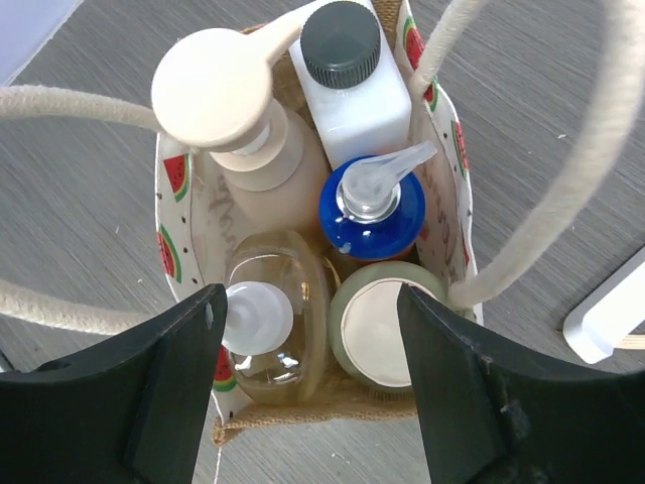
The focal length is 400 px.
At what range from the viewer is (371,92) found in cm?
18.0

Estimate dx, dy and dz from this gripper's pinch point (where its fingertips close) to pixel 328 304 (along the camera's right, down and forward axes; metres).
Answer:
(0.008, 0.011, 0.049)

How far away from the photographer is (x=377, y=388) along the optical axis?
0.184m

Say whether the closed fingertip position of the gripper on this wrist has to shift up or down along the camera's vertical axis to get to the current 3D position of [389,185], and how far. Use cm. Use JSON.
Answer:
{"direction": "up", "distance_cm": 4.2}

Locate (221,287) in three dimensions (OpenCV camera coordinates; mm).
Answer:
(-35, 15, 146)

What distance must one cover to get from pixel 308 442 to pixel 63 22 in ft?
1.640

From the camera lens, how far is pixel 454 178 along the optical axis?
0.198m

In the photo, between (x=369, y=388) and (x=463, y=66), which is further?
(x=463, y=66)

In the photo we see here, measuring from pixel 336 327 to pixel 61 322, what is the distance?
0.358ft

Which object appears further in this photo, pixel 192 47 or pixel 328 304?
pixel 328 304

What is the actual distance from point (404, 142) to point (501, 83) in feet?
0.621

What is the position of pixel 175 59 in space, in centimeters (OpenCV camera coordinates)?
(-5.5, -7.3, 15.4)

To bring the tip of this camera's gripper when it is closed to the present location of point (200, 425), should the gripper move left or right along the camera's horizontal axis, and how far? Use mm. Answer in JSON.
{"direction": "left", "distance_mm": 34}

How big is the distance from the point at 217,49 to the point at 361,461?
0.306 meters

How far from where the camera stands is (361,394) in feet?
0.639

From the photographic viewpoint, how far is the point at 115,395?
0.071 metres

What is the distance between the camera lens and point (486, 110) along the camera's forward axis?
33.3 cm

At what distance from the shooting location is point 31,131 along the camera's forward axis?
0.415 meters

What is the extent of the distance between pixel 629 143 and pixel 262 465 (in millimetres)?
395

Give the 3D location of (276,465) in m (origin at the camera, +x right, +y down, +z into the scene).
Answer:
(-0.034, 0.182, 0.327)

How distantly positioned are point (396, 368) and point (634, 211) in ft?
0.852

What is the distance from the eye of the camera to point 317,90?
18.4 centimetres

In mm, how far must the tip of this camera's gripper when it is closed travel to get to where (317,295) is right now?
44

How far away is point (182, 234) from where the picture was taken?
23.3 centimetres

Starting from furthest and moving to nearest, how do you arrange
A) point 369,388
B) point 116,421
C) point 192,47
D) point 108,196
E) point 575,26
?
point 108,196
point 575,26
point 369,388
point 192,47
point 116,421

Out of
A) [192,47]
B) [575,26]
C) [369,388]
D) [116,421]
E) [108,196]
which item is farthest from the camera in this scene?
[108,196]
